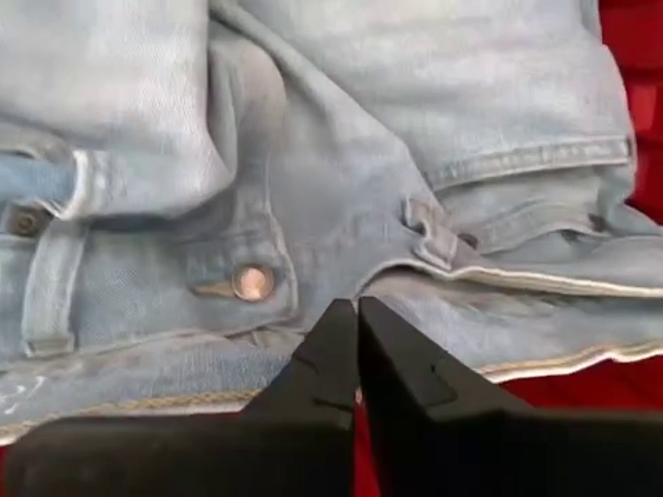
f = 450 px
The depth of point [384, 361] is 3.0 inches.
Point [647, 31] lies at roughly 8.5 inches from the camera.
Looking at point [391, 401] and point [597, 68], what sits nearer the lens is point [391, 401].
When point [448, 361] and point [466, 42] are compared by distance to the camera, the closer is point [448, 361].
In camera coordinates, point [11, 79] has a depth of 5.3 inches.
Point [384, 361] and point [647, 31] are 9.0 inches apart.
